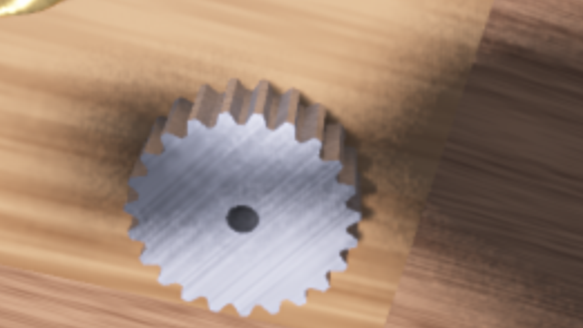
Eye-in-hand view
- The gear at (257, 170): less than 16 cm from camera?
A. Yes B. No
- B.
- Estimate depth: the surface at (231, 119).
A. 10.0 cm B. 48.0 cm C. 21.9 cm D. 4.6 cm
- C.
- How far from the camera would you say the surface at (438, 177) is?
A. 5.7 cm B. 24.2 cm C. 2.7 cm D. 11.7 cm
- B.
